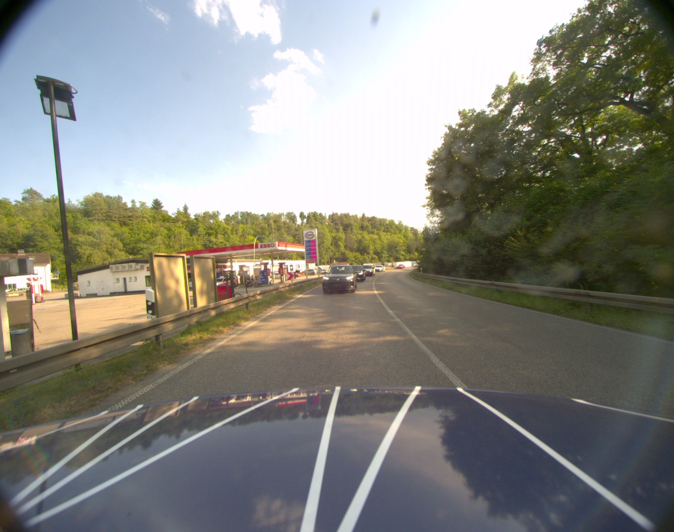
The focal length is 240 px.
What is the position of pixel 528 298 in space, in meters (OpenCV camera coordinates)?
(7.78, 1.21, 9.68)

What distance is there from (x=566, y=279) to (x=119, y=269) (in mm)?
44553

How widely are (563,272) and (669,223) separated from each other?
8.97ft

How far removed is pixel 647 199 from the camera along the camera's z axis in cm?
641

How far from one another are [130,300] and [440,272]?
30170 mm

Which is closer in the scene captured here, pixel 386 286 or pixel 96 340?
pixel 96 340

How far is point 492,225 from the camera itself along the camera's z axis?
15.2 metres

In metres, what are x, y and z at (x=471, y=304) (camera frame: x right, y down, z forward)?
(5.35, 1.45, 9.48)

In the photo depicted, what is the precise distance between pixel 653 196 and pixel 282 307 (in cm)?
1205

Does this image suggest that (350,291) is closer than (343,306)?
No

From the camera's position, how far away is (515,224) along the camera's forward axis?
1459cm

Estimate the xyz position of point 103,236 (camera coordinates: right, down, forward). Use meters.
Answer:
(-61.40, -8.43, 62.01)

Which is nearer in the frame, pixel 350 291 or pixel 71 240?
pixel 350 291

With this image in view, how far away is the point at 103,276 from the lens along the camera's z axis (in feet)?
110

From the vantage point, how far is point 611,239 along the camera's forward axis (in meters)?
6.64

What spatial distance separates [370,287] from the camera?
1738cm

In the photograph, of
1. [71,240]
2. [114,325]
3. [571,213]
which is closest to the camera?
[114,325]

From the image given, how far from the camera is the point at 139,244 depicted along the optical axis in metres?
77.2

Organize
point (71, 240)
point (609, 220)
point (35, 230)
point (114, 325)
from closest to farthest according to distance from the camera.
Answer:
point (609, 220)
point (114, 325)
point (35, 230)
point (71, 240)

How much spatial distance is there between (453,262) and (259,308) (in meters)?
15.7

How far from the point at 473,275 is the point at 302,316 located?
1167 centimetres

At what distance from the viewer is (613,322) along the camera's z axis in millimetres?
5614

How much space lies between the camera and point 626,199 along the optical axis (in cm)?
746
